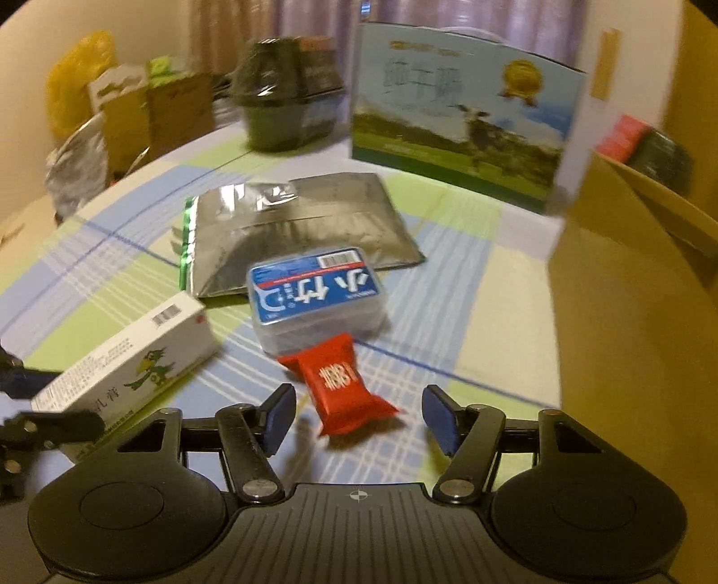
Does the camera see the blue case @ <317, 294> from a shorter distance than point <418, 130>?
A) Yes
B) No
A

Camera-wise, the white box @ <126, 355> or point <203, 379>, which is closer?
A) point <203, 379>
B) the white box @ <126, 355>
B

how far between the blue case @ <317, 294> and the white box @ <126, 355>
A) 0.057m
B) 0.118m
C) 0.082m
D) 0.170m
B

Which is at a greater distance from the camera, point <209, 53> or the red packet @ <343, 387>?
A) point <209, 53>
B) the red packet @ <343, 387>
A

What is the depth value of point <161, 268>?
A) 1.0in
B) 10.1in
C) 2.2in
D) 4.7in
B

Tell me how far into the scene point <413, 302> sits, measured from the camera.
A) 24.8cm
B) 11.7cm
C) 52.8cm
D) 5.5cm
A

